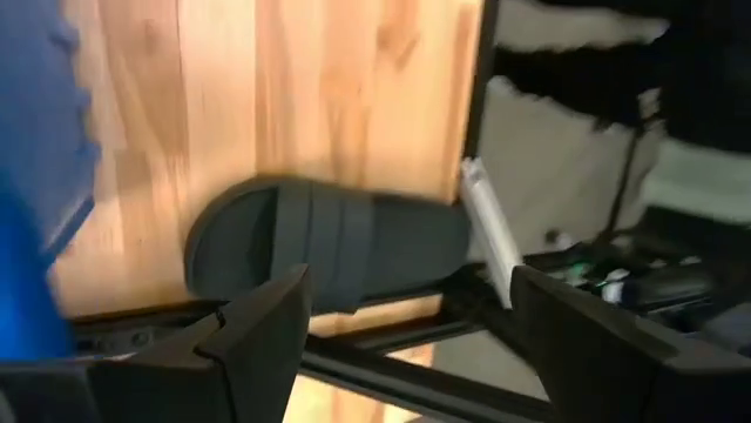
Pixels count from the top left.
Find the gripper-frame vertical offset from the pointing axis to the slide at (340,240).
5.9 cm down
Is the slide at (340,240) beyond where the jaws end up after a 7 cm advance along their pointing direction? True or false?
true
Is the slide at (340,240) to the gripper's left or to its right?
left
